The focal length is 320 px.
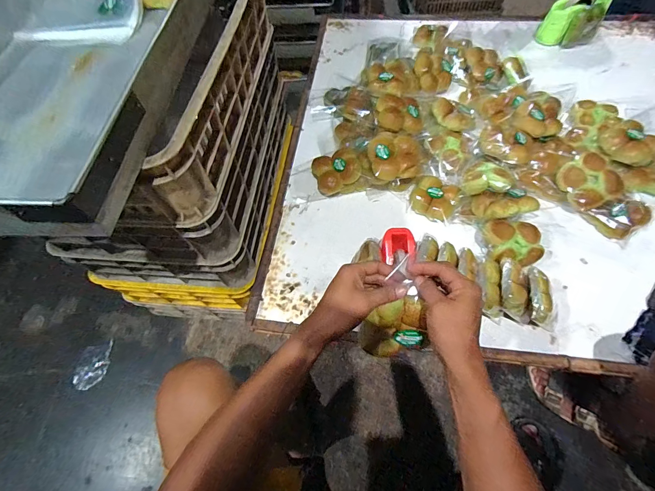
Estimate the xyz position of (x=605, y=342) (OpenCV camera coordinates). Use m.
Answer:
(0.542, 0.189, 0.621)

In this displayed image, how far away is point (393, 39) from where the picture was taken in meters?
1.121

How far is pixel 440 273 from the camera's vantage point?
0.388 metres

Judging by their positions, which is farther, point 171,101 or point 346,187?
point 346,187

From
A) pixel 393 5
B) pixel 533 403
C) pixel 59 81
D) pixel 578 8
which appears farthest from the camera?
pixel 393 5

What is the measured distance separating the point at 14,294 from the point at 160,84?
1.016 meters

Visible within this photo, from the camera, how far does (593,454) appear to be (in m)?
0.718

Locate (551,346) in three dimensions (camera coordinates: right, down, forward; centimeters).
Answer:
(44.1, 19.9, 62.7)

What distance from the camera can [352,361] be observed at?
868 millimetres

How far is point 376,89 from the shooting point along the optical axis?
2.875ft

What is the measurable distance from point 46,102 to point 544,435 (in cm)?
116.5

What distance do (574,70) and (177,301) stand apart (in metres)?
1.360

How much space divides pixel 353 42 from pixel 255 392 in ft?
3.853

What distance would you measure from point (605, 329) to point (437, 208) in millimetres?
403

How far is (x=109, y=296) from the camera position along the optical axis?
3.245 ft

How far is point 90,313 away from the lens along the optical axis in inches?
39.06

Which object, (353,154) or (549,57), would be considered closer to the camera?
(353,154)

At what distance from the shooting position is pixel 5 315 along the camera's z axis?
38.70 inches

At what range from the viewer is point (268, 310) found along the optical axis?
2.246ft

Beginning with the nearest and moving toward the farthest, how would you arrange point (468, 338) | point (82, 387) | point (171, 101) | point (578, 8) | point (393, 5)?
point (468, 338), point (171, 101), point (82, 387), point (578, 8), point (393, 5)

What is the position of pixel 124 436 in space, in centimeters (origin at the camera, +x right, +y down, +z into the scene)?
(-52.8, 49.8, 82.9)

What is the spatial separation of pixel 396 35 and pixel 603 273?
987 mm

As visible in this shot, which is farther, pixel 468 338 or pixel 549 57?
pixel 549 57
